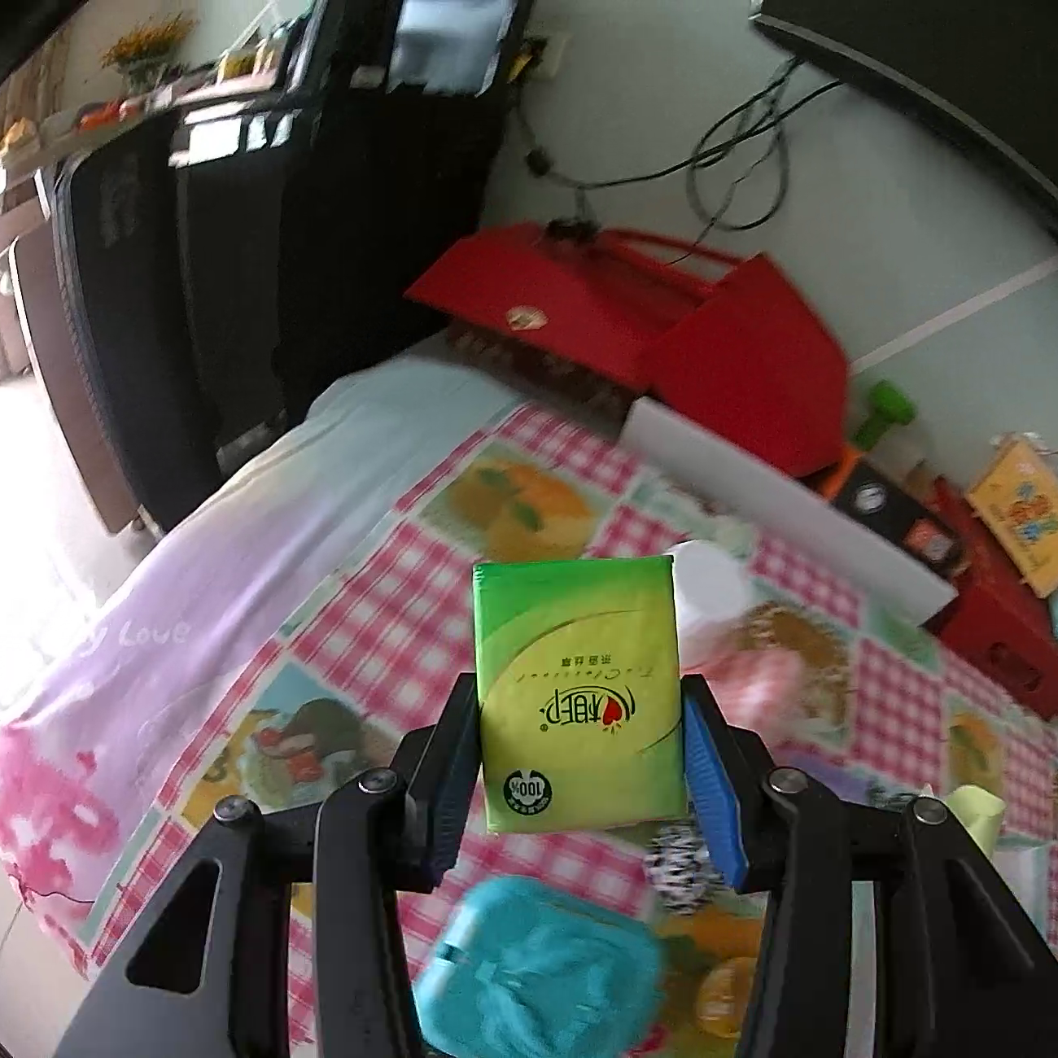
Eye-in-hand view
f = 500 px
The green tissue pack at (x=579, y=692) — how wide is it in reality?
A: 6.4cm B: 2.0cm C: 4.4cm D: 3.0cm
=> C: 4.4cm
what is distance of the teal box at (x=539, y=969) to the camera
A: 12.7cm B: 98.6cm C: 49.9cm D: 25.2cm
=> A: 12.7cm
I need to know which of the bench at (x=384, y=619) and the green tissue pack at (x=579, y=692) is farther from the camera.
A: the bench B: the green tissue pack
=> A: the bench
